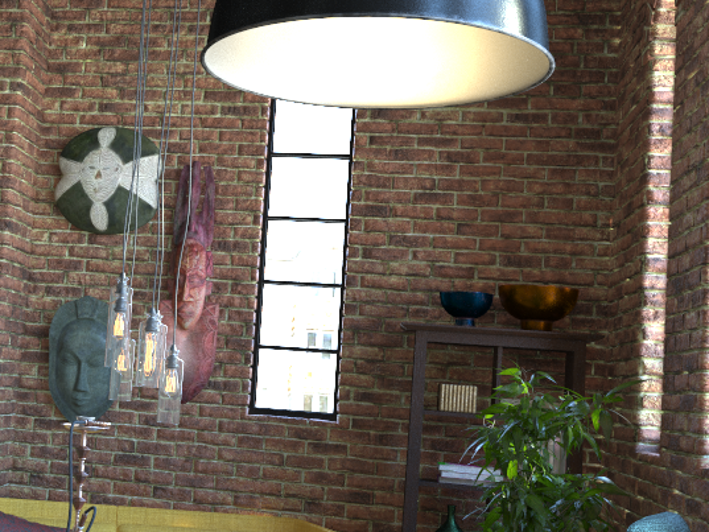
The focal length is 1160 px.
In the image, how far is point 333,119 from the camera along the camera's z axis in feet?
18.7

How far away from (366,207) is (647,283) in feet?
4.37

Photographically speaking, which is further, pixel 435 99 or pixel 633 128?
pixel 633 128

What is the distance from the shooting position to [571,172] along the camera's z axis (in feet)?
18.0

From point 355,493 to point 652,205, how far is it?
179 centimetres

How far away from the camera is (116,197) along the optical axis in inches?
213

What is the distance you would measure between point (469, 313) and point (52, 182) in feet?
6.86

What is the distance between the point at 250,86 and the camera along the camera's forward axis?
6.51 feet

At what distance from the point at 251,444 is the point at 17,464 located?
114cm

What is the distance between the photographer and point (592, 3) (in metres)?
5.58

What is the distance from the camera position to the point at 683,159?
4.25m

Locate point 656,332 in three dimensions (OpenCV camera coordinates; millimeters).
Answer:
(1130, 253, 4740)

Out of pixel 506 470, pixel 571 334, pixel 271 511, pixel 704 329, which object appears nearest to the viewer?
pixel 704 329

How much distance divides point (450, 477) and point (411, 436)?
0.24 metres

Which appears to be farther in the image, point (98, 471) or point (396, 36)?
point (98, 471)

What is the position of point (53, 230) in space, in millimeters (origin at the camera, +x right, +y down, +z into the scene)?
(-1460, -176, 5542)

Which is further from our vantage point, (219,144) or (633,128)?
(219,144)

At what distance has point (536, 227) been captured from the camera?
18.0 ft

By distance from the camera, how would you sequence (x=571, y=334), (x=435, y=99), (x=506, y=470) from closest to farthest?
(x=435, y=99) < (x=506, y=470) < (x=571, y=334)

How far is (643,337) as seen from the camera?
475cm

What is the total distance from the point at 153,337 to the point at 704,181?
5.93ft

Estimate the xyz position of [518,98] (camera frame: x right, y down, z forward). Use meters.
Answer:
(0.72, -0.76, 5.54)

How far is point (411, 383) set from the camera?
17.8 feet
